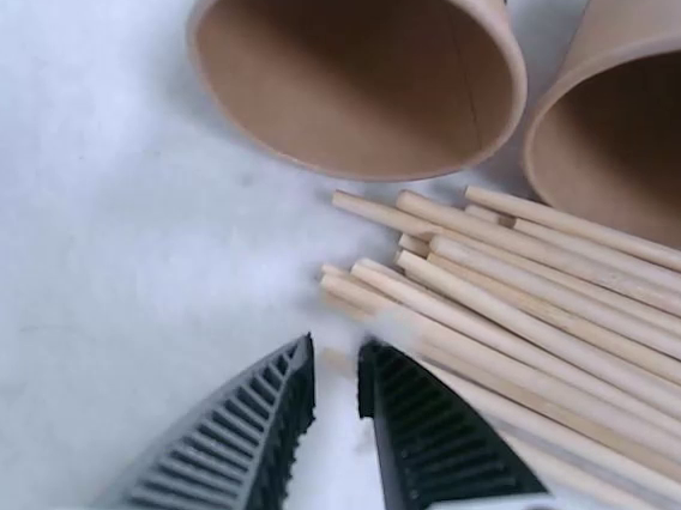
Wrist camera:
Quick one: depth of the surface at [199, 286] in mm? A rough figure will do.
Answer: About 149mm from the camera.
Please compute the straight-line distance between the surface at [24, 445] and the surface at [353, 337]. Use mm. A rough figure will do.
Answer: I get 87mm.
Is it the surface at [625, 451] or the surface at [65, 139] that's closer to the camera?
Answer: That would be the surface at [625, 451].
Less than 100mm from the camera: is that where the surface at [458, 380] is?
Answer: No
what depth is the surface at [319, 184] at
Use mm. A rough figure will do.
Answer: Roughly 156mm.
How far is the surface at [353, 337] from where the picture was taken in mm? A rough figure will do.
Answer: About 147mm from the camera.
